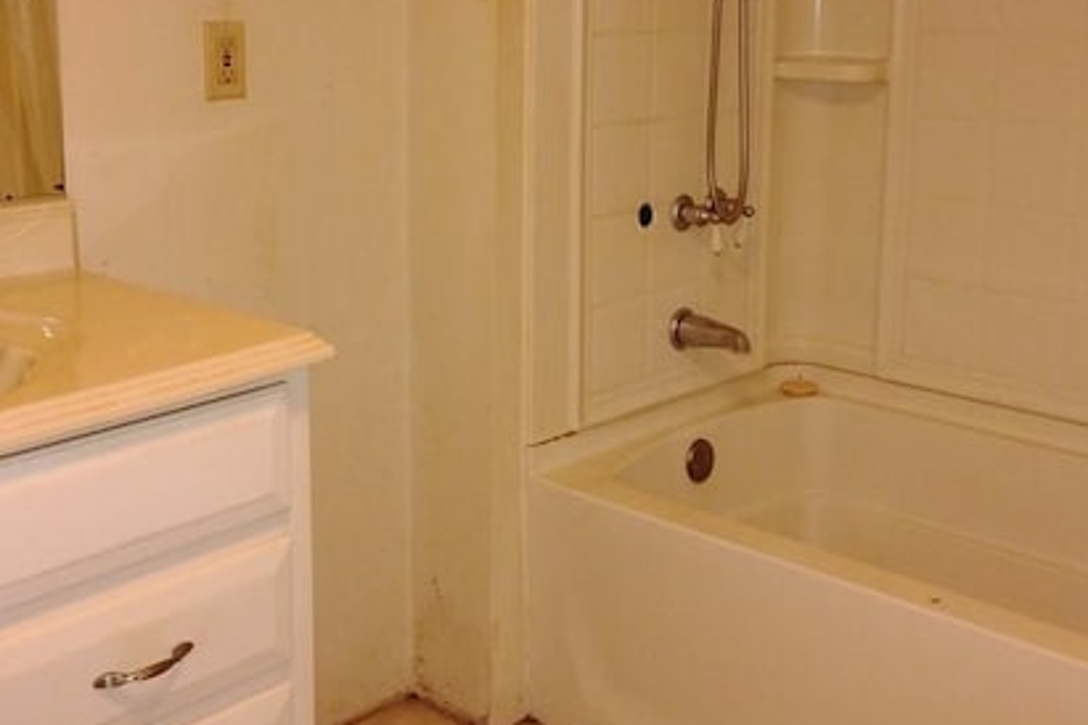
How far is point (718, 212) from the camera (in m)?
2.277
